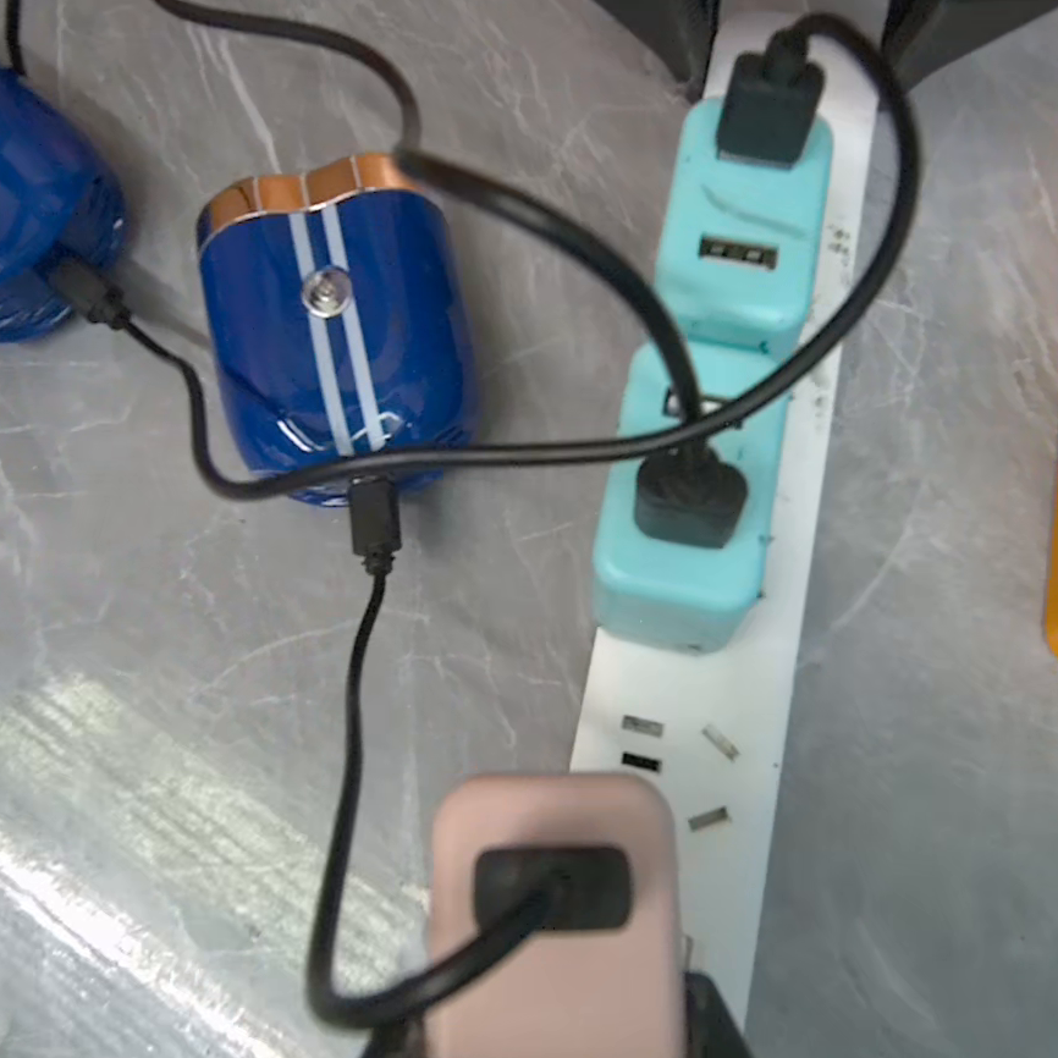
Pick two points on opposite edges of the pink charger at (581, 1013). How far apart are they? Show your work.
True size ≈ 2.5 cm
Endpoints: (428, 1013), (683, 1013)
Size in pixels = 683 - 428 = 255 px
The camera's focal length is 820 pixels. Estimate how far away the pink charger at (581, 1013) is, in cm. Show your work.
Depth = focal length × true size / size in pixels = 820 × 2.5 / 255 = 8.0 cm
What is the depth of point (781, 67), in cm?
12.6
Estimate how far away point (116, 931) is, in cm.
17.5
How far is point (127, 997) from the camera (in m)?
0.172
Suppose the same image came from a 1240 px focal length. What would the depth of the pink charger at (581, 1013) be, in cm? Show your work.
Depth = focal length × true size / size in pixels = 1240 × 2.5 / 255 = 12.2 cm
